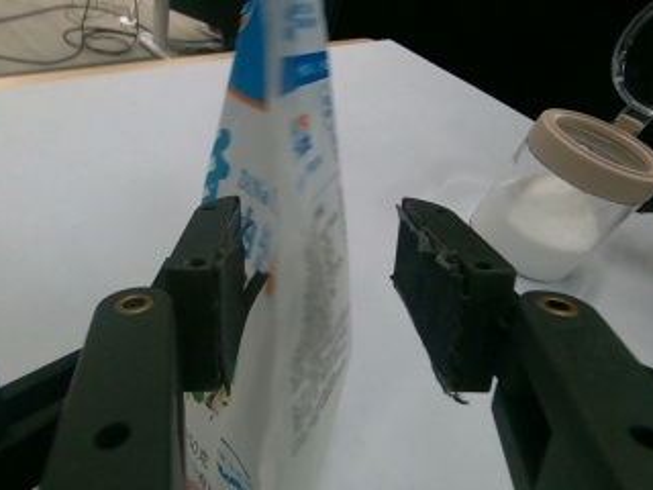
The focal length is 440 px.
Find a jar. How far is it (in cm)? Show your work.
Position in the image: (582, 174)
Edges: (519, 147), (609, 233)
Apparent size = sqrt((609 - 519)^2 + (233 - 147)^2) = 124 px
Real size: about 7.7 cm
Depth = focal length * real size / apparent size = 440 * 7.7 / 124 = 27.3 cm
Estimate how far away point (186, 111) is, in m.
0.36
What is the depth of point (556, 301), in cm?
7.6
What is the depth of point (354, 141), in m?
0.39
